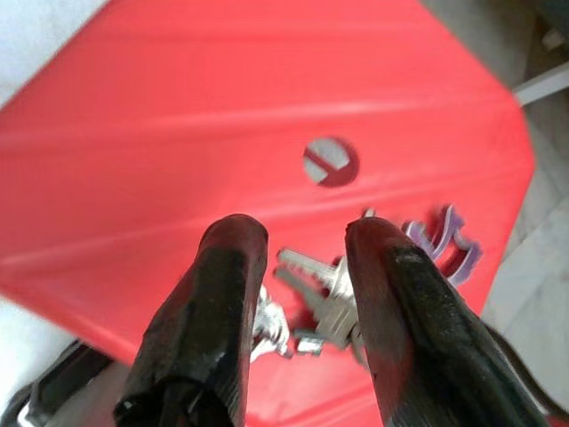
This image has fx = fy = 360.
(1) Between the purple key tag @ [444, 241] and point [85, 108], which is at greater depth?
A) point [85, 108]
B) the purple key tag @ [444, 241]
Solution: B)
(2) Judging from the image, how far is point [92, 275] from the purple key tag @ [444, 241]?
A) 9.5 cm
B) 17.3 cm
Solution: B)
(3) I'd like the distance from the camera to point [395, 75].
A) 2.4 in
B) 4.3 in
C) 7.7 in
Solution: C)
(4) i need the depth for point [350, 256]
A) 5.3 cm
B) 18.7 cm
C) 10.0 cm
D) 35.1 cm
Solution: C)
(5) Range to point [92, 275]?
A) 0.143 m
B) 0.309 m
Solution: A)
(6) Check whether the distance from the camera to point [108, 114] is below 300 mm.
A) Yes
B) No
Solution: A)
